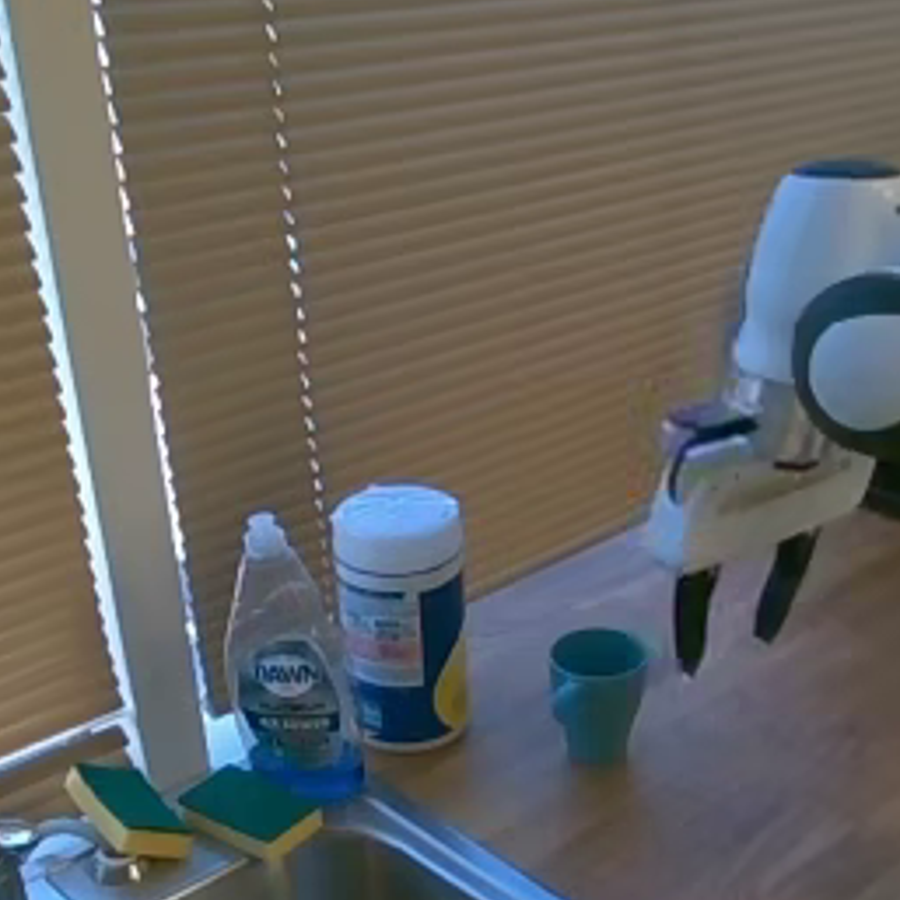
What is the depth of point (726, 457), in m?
0.90
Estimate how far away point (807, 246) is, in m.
0.84
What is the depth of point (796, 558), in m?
1.02
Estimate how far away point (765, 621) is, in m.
1.06
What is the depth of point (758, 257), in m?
0.87
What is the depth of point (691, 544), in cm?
91.3
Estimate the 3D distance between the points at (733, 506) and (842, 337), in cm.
18.3
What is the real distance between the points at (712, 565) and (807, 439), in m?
0.11
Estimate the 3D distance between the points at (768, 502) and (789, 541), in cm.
7.7
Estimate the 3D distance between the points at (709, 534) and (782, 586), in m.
0.14
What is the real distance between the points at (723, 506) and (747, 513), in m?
0.03
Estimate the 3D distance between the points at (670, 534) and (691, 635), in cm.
10.5
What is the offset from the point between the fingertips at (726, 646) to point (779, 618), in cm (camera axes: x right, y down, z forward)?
4.0, -2.1, 0.9
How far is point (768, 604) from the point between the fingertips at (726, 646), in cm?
4.7
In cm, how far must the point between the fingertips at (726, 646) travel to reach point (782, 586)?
6.0
